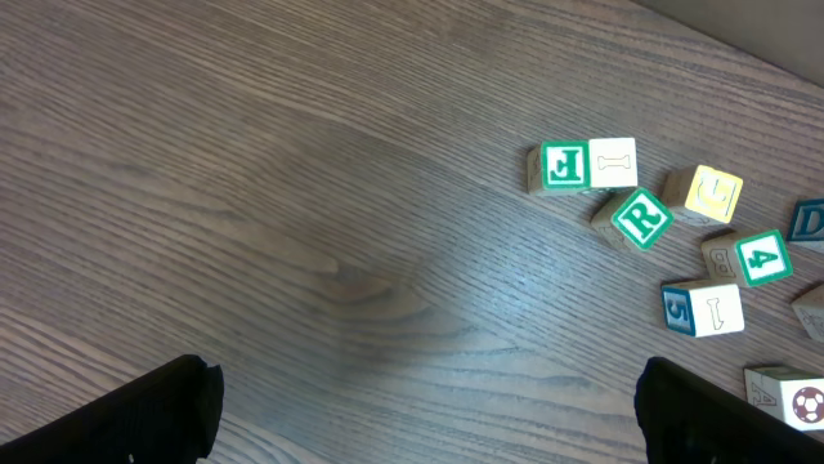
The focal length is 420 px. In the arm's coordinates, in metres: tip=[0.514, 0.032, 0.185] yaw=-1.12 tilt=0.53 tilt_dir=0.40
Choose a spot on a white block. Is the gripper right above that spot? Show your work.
White block: at (702, 302)
Where the gripper would land: (402, 303)
Offset right in the picture: about 0.184 m
Offset up in the picture: about 0.005 m
Picture right, in the arm's axes = (cos(yaw), sin(yaw)) = (cos(-1.12), sin(-1.12)) = (0.436, -0.900)
Picture up, in the arm's axes = (-sin(yaw), cos(yaw)) = (0.900, 0.436)
Move = offset right * picture right + offset up * picture up = 0.184 * (0.436, -0.900) + 0.005 * (0.900, 0.436) = (0.085, -0.163) m
Goal = tip + move = (0.514, 0.032) + (0.085, -0.163) = (0.599, -0.131) m
Length of the move = sqrt(0.085^2 + (-0.163)^2) = 0.184 m
Lined up (within 0.02 m)? 0.184 >= 0.02, so no
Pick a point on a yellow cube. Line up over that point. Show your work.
Yellow cube: at (702, 191)
Where the gripper would land: (402, 303)
Offset right in the picture: about 0.185 m
Offset up in the picture: about 0.074 m
Picture right, in the arm's axes = (cos(yaw), sin(yaw)) = (cos(-1.12), sin(-1.12)) = (0.436, -0.900)
Picture up, in the arm's axes = (-sin(yaw), cos(yaw)) = (0.900, 0.436)
Move = offset right * picture right + offset up * picture up = 0.185 * (0.436, -0.900) + 0.074 * (0.900, 0.436) = (0.147, -0.134) m
Goal = tip + move = (0.514, 0.032) + (0.147, -0.134) = (0.661, -0.102) m
Length of the move = sqrt(0.147^2 + (-0.134)^2) = 0.199 m
Lined up before the move (within 0.02 m)? 0.199 >= 0.02, so no
